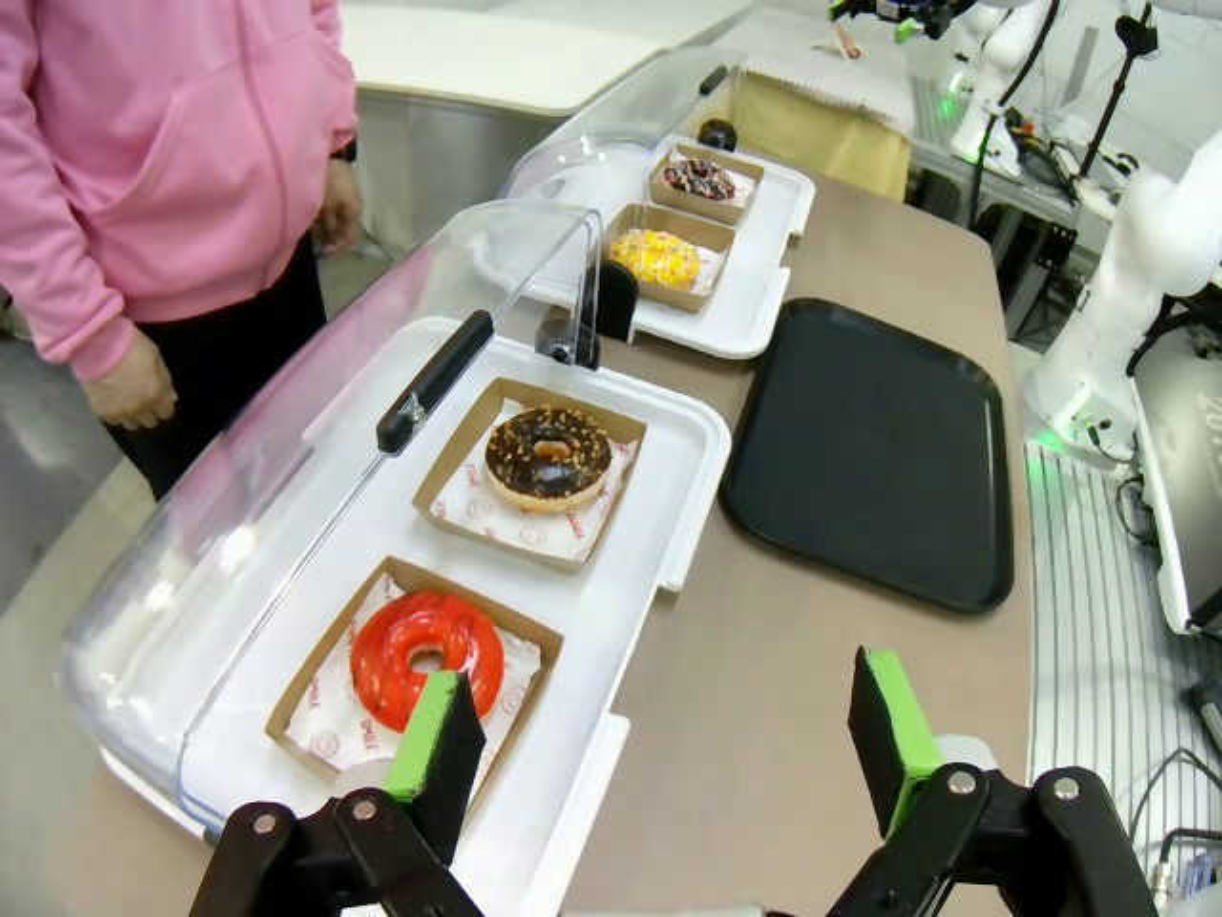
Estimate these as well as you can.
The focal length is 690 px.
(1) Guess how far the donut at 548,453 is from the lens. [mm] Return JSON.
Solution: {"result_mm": 513}
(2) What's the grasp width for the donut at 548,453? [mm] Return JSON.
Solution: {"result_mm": 92}
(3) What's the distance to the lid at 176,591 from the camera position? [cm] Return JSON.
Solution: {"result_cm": 25}
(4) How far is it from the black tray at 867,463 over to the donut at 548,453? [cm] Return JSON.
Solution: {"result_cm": 29}
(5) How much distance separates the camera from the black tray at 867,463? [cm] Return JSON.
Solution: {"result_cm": 59}
